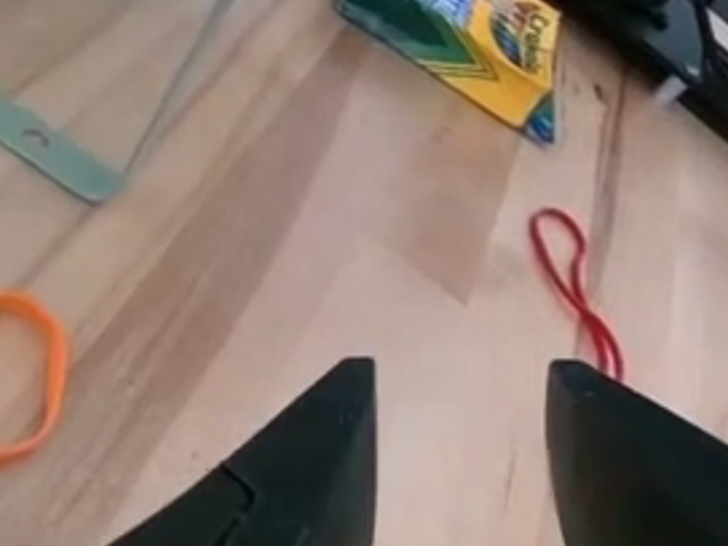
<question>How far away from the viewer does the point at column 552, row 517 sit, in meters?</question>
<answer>Close to 0.268 m.</answer>
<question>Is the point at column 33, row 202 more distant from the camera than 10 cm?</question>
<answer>yes</answer>
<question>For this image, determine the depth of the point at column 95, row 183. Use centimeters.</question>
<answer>Approximately 24.4 cm.</answer>
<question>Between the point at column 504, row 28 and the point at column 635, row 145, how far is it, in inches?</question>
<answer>roughly 4.1 in</answer>
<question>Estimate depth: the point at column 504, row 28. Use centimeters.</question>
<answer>39.2 cm from the camera.</answer>
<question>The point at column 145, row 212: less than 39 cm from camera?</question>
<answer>yes</answer>
